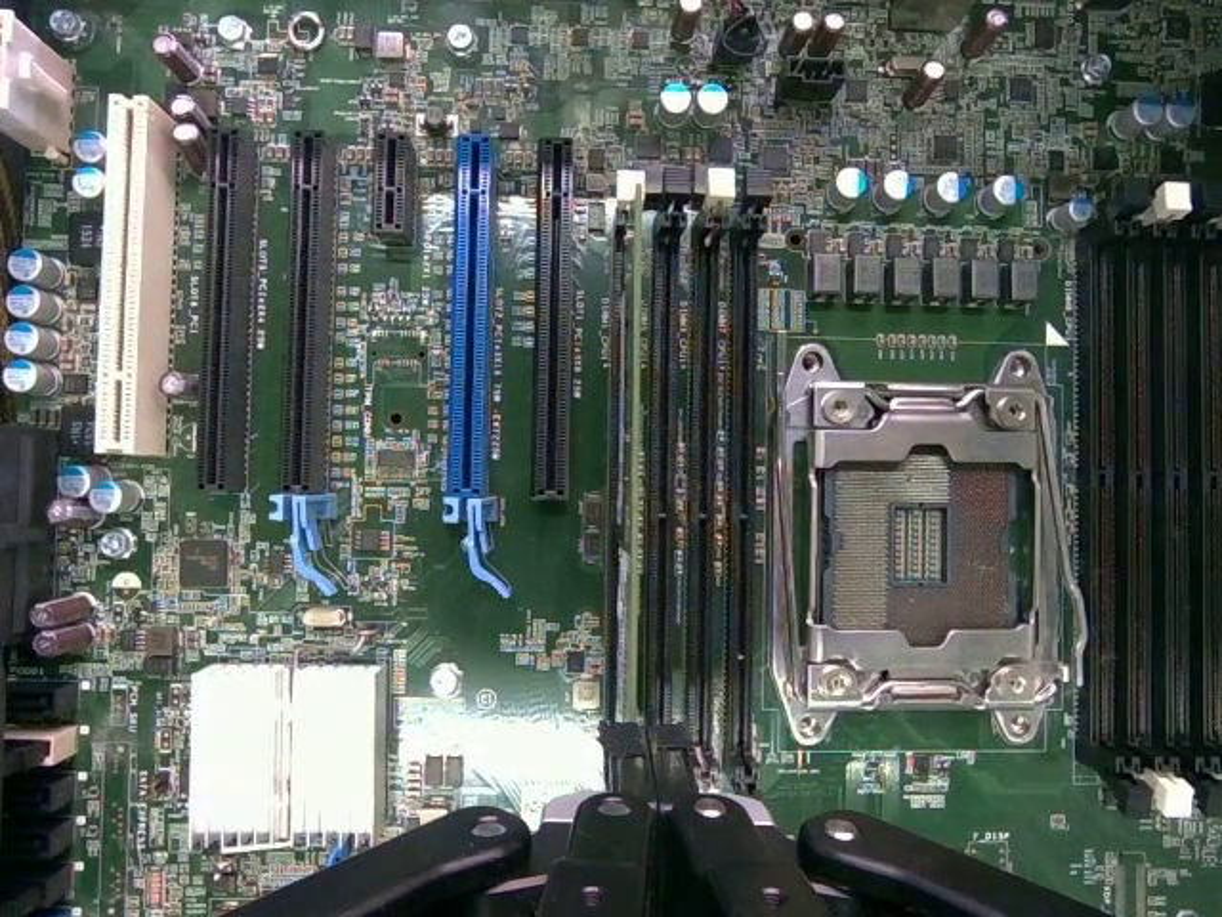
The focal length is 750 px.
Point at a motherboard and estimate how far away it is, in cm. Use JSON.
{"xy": [510, 381], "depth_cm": 19.5}
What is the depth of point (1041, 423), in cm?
19.7
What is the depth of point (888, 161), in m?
0.20
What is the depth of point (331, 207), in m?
0.19
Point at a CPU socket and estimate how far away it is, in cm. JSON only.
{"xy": [923, 572], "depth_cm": 19.5}
